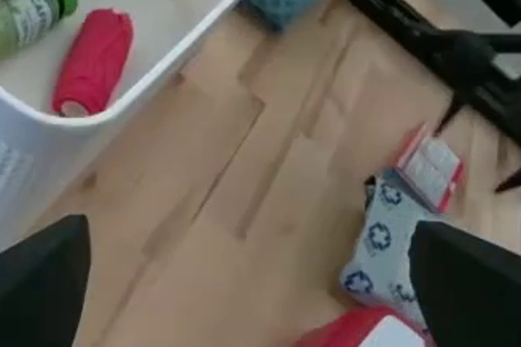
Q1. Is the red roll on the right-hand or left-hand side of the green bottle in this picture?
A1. right

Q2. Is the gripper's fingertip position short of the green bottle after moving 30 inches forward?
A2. no

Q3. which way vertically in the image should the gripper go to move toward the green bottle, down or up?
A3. up

